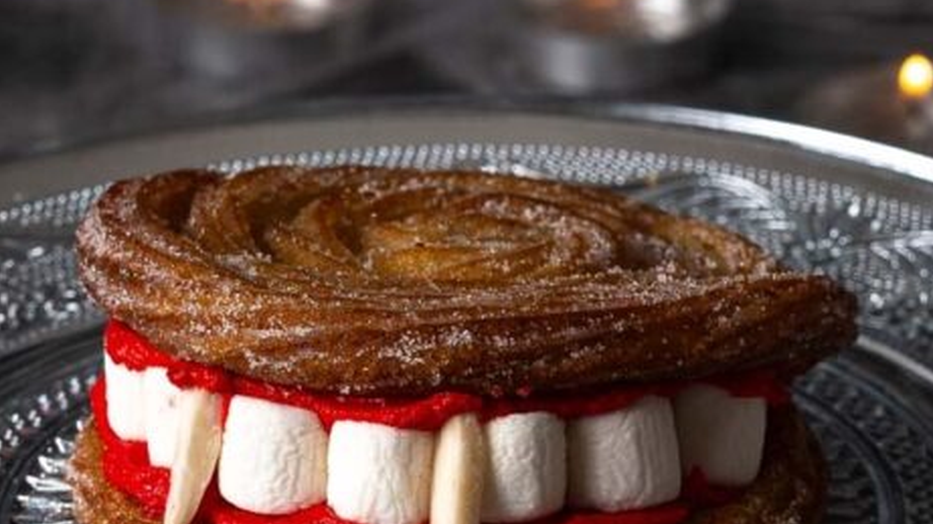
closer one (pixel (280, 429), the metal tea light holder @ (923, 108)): pixel (280, 429)
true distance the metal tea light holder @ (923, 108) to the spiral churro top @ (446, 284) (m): 0.28
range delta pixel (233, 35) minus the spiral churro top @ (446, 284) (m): 0.29
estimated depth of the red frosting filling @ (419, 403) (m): 0.51
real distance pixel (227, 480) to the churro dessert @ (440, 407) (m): 0.03
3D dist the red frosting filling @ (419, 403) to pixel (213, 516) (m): 0.03
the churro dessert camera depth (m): 0.51
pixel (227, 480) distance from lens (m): 0.52
